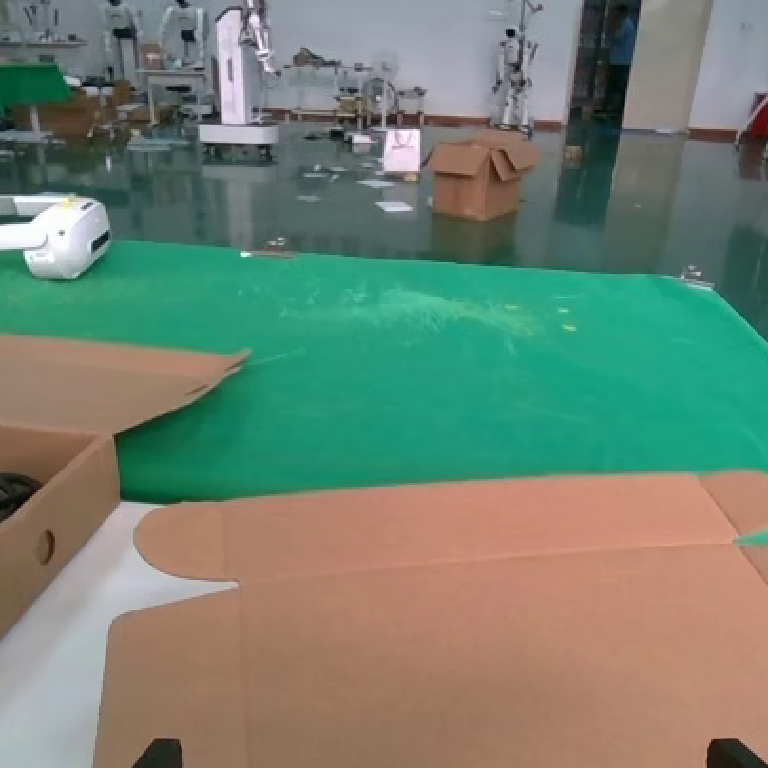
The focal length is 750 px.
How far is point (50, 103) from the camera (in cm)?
562.1
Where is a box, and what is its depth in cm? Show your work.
Position in the image: (480, 172)
Edge pixels: (483, 132), (483, 219)
Size in pixels = 219 - 132 = 87 px
Physical size ≈ 41.0 cm
Distance from the camera = focal length · physical size / size in pixels = 750 · 41.0 / 87 = 353.4 cm
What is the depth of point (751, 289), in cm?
321.9
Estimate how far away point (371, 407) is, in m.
0.605
